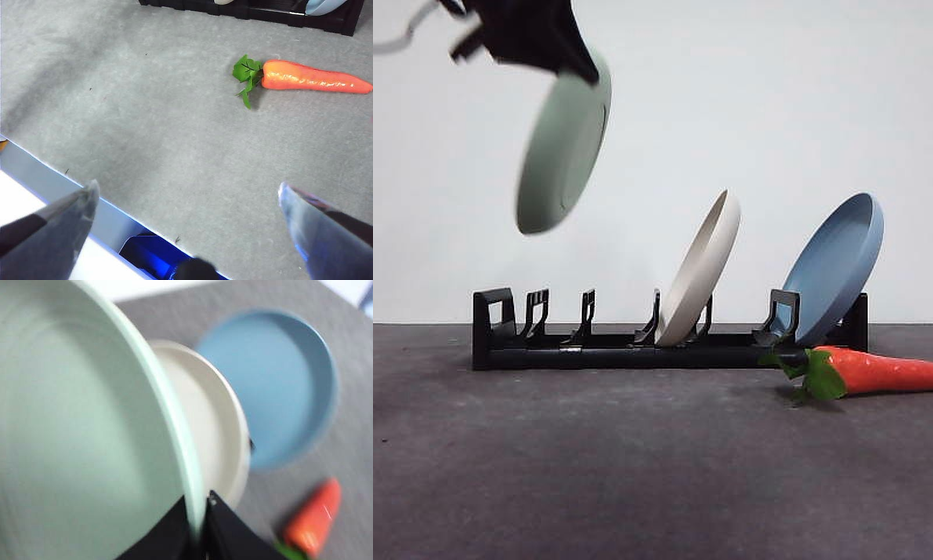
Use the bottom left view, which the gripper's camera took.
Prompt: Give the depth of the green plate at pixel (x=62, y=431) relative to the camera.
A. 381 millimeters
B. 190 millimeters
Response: B

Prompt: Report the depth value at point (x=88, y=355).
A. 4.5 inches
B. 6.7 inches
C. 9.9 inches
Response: B

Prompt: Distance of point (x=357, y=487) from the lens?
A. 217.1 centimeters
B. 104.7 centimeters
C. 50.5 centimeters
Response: C

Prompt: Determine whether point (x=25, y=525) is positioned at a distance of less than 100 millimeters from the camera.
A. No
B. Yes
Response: A

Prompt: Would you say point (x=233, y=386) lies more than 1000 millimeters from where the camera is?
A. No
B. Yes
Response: A

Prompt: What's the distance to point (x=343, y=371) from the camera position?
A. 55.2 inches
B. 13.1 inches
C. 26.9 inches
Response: C

